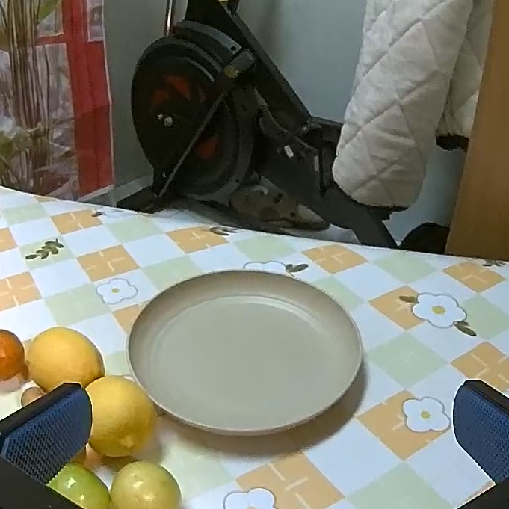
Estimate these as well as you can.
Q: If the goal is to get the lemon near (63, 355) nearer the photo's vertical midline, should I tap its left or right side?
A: Left.
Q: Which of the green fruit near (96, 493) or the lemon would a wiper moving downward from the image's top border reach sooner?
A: The lemon.
